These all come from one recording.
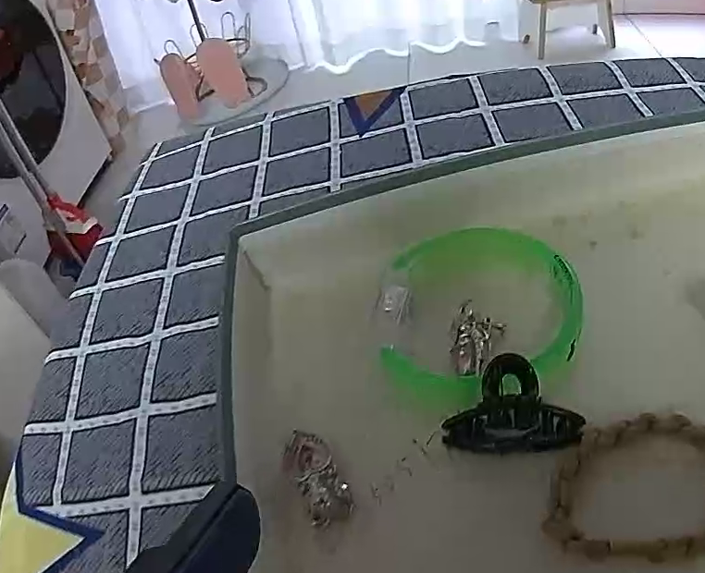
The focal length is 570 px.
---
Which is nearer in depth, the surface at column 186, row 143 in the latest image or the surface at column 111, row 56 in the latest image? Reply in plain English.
Looking at the surface at column 186, row 143 in the latest image and the surface at column 111, row 56 in the latest image, the camera sits closer to the surface at column 186, row 143 in the latest image.

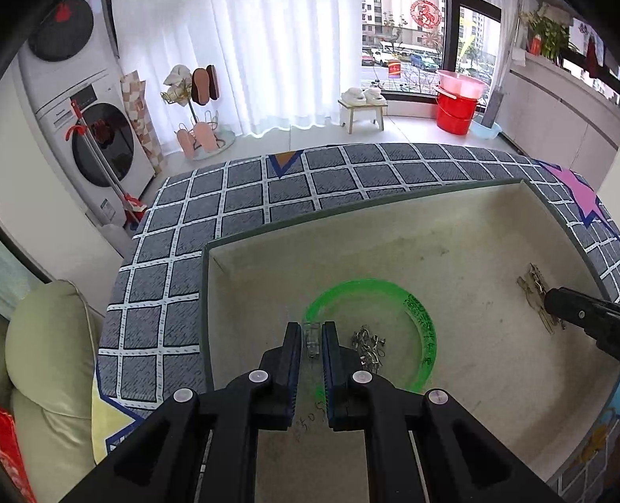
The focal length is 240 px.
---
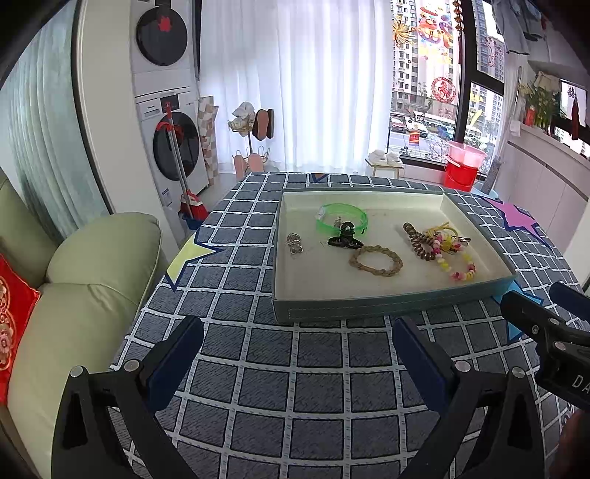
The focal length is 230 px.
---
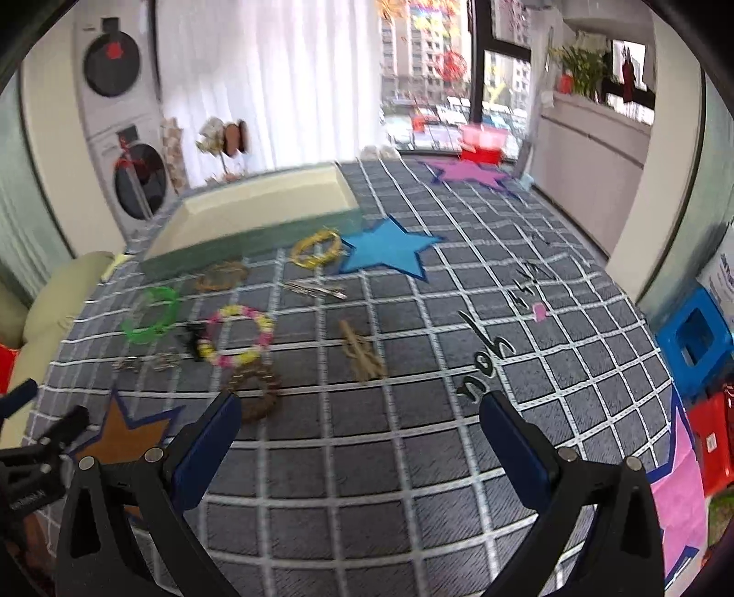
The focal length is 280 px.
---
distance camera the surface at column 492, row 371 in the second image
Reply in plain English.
Relative to the camera, the surface at column 492, row 371 in the second image sits at a depth of 0.103 m.

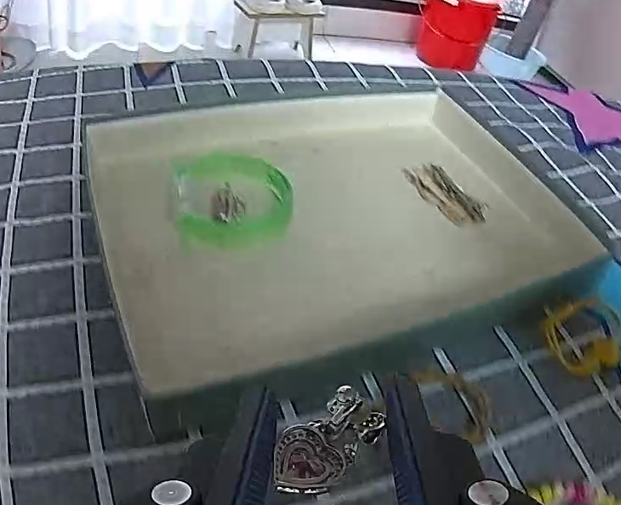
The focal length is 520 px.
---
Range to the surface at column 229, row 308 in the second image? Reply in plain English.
Relative to the camera, the surface at column 229, row 308 in the second image sits at a depth of 0.143 m.

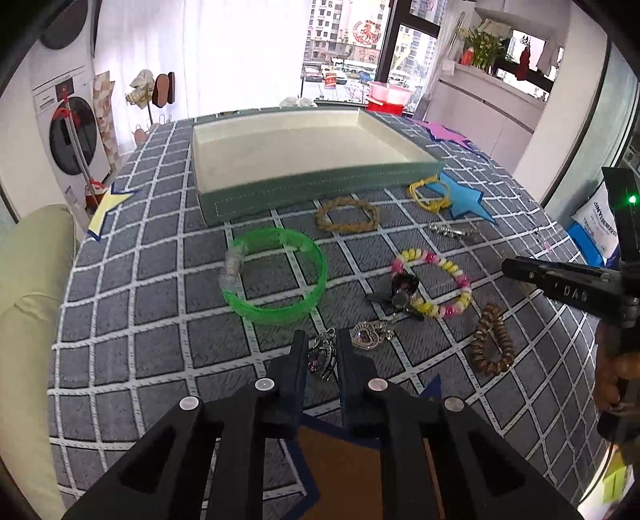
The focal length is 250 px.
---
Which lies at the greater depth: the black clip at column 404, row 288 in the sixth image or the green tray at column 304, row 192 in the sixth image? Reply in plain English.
Given the black clip at column 404, row 288 in the sixth image and the green tray at column 304, row 192 in the sixth image, the farther one from the lens is the green tray.

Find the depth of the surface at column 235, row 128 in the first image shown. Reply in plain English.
The surface at column 235, row 128 in the first image shown lies at roughly 0.360 m from the camera.

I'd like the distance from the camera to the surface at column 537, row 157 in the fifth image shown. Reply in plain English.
The image puts the surface at column 537, row 157 in the fifth image shown at a depth of 0.435 m.

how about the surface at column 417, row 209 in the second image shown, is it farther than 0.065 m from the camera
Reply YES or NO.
YES

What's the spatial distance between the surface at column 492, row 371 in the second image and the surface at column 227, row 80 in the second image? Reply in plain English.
distance from the surface at column 492, row 371 in the second image to the surface at column 227, row 80 in the second image is roughly 1.735 m

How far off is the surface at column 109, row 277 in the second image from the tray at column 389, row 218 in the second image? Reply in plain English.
The surface at column 109, row 277 in the second image lies at a distance from the tray at column 389, row 218 in the second image of about 0.969 m.

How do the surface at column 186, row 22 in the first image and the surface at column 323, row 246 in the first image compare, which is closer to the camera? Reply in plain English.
Of the surface at column 186, row 22 in the first image and the surface at column 323, row 246 in the first image, the camera is closer to the surface at column 323, row 246 in the first image.

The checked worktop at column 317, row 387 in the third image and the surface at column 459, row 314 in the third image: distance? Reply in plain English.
The checked worktop at column 317, row 387 in the third image and the surface at column 459, row 314 in the third image are 0.165 m apart.

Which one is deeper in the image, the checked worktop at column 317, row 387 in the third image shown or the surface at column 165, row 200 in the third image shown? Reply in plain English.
Of the surface at column 165, row 200 in the third image shown and the checked worktop at column 317, row 387 in the third image shown, the one with the larger depth is the surface at column 165, row 200 in the third image shown.

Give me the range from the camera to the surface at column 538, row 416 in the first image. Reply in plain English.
Looking through the camera, the surface at column 538, row 416 in the first image is about 0.156 m away.

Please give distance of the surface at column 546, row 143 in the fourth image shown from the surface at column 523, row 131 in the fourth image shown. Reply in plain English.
The real-world distance between the surface at column 546, row 143 in the fourth image shown and the surface at column 523, row 131 in the fourth image shown is approximately 0.284 m.

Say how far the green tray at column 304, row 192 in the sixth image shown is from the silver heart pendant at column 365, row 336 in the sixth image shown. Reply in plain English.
Going straight from the green tray at column 304, row 192 in the sixth image shown to the silver heart pendant at column 365, row 336 in the sixth image shown covers 0.137 m.

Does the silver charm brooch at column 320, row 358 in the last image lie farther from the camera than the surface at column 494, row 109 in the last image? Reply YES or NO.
NO

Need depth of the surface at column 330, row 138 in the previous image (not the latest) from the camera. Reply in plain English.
The distance between the lens and the surface at column 330, row 138 in the previous image (not the latest) is 0.387 m.

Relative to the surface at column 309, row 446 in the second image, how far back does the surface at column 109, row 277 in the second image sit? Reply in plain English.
The range offset of the surface at column 109, row 277 in the second image beyond the surface at column 309, row 446 in the second image is 0.590 m.

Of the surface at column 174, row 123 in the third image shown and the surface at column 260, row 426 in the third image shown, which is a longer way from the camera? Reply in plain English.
Between the surface at column 174, row 123 in the third image shown and the surface at column 260, row 426 in the third image shown, the more distant from the lens is the surface at column 174, row 123 in the third image shown.

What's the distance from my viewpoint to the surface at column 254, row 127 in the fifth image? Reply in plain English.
Along the camera's viewing axis, the surface at column 254, row 127 in the fifth image is 0.365 m out.

